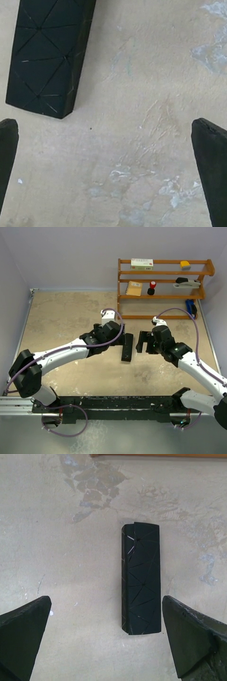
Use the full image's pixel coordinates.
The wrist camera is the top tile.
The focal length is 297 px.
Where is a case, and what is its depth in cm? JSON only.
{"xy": [58, 15], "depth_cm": 23.5}
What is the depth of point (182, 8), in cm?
24.3
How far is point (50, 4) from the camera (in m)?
0.235
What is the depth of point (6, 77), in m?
0.298
